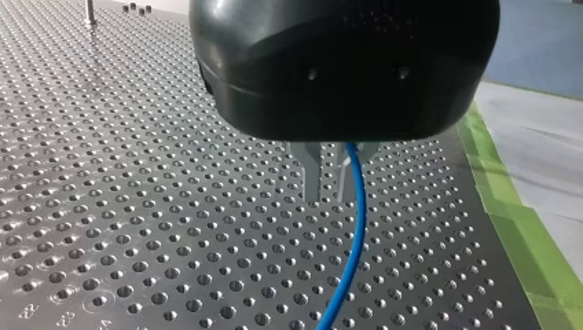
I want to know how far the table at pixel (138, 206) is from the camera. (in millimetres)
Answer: That's 301 mm.
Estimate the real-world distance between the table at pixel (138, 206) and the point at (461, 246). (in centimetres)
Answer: It's about 24.4 cm.
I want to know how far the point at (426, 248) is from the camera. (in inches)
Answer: The point at (426, 248) sits about 12.4 in away.
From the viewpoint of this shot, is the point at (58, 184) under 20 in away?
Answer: yep
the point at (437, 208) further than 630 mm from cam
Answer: nope
